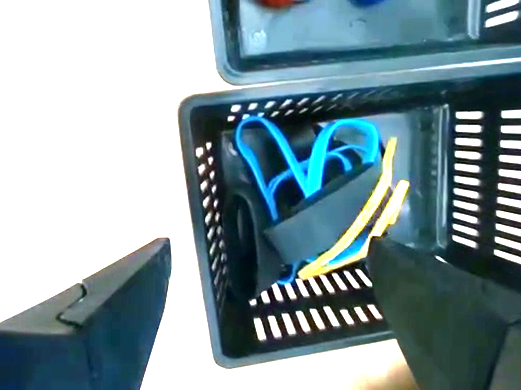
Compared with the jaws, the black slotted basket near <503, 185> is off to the right.
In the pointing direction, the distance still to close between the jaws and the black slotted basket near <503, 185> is 6.3 cm.
